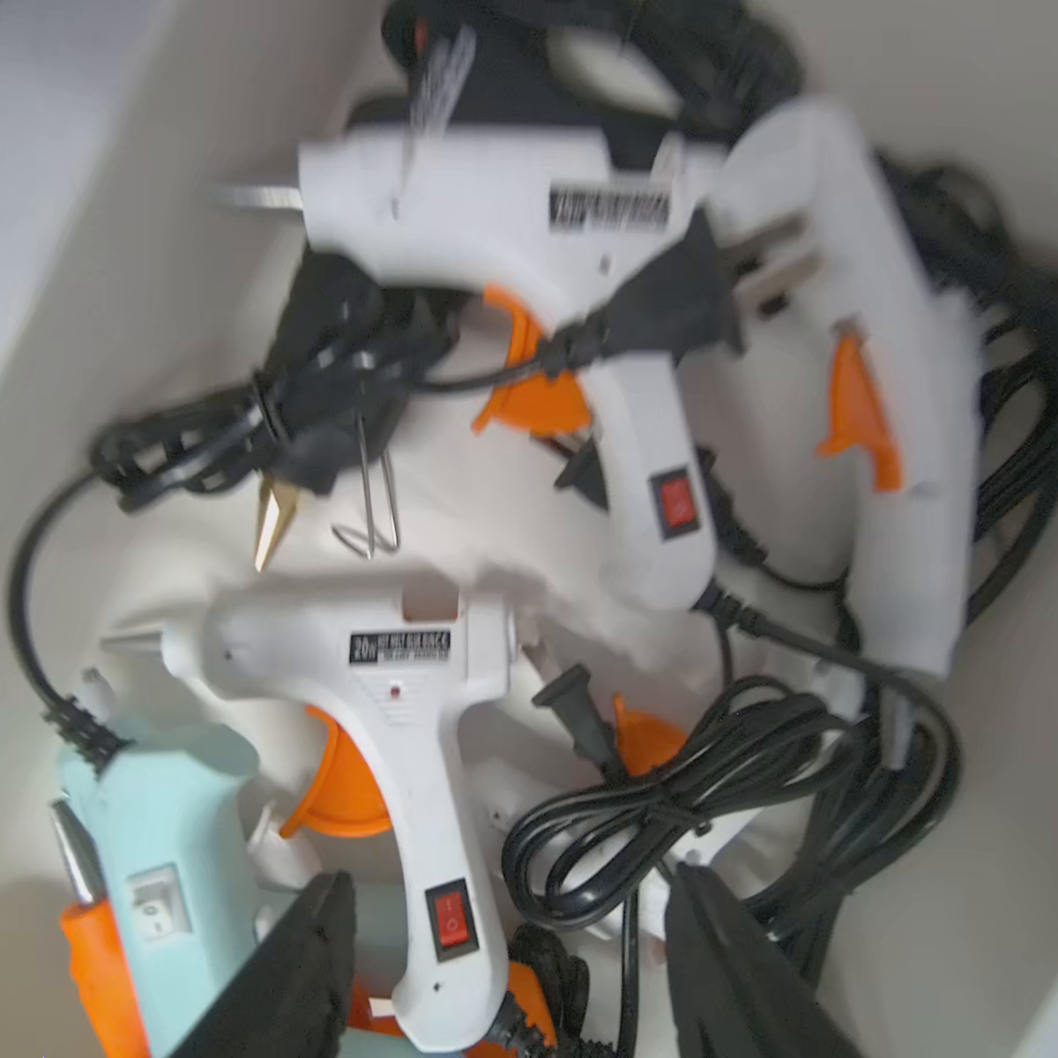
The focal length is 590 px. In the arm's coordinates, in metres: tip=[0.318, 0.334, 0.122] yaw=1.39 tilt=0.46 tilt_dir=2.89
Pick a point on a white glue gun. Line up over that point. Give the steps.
White glue gun: at (410, 680)
Where the gripper would land: (464, 739)
Offset right in the image ≈ -0.016 m
Offset up in the image ≈ 0.014 m
Image right, in the arm's axes = (cos(yaw), sin(yaw)) = (cos(1.39), sin(1.39)) = (0.180, 0.984)
Image up, in the arm's axes = (-sin(yaw), cos(yaw)) = (-0.984, 0.180)
Move = offset right × image right + offset up × image up = -0.016 × (0.180, 0.984) + 0.014 × (-0.984, 0.180) = (-0.017, -0.013) m
Target = tip + move = (0.318, 0.334) + (-0.017, -0.013) = (0.301, 0.321) m
Length of the move = √((-0.017)² + (-0.013)²) = 0.021 m
Lined up before the move (within 0.02 m)? 0.021 ≥ 0.02, so no
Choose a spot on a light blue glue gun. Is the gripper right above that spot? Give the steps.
Light blue glue gun: at (153, 824)
Where the gripper would land: (464, 739)
Offset right in the image ≈ -0.076 m
Offset up in the image ≈ -0.013 m
Image right, in the arm's axes = (cos(yaw), sin(yaw)) = (cos(1.39), sin(1.39)) = (0.180, 0.984)
Image up, in the arm's axes = (-sin(yaw), cos(yaw)) = (-0.984, 0.180)
Move = offset right × image right + offset up × image up = -0.076 × (0.180, 0.984) + (-0.013) × (-0.984, 0.180) = (-0.001, -0.077) m
Target = tip + move = (0.318, 0.334) + (-0.001, -0.077) = (0.317, 0.257) m
Length of the move = √((-0.001)² + (-0.077)²) = 0.077 m
Lined up (within 0.02 m)? 0.077 ≥ 0.02, so no
